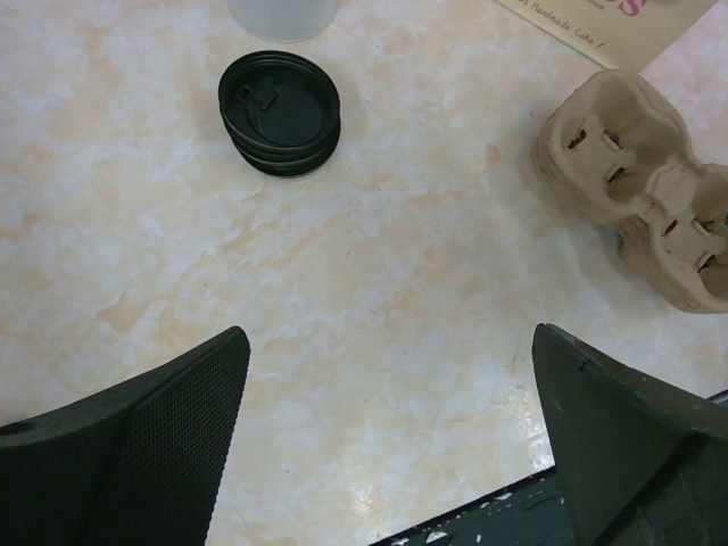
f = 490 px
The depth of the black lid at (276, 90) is 39.2 cm.
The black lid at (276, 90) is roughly 9.0 cm across.
